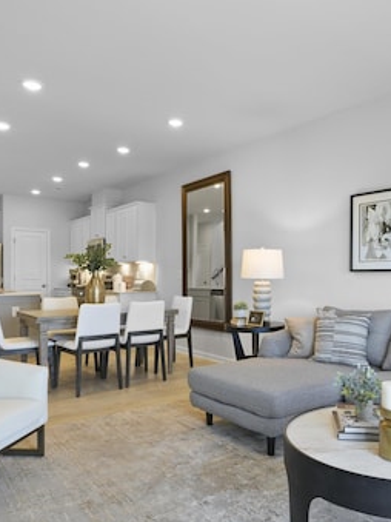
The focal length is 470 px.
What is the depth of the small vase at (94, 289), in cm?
530.1
